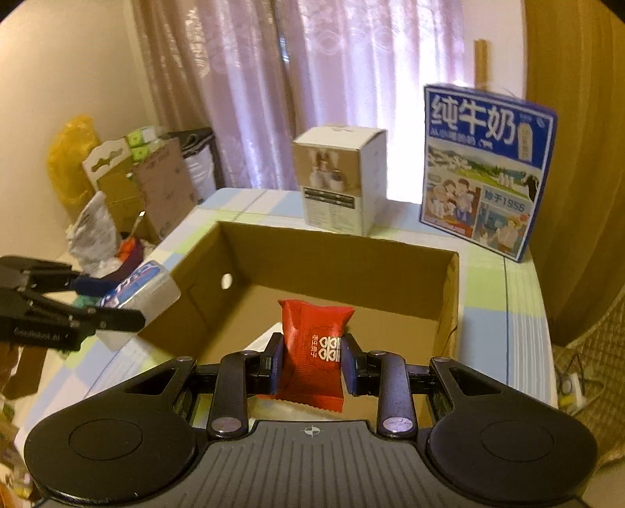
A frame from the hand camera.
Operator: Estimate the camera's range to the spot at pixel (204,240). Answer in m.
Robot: 0.394
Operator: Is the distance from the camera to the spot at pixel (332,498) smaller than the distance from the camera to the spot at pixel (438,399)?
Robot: yes
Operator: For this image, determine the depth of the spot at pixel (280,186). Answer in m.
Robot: 1.607
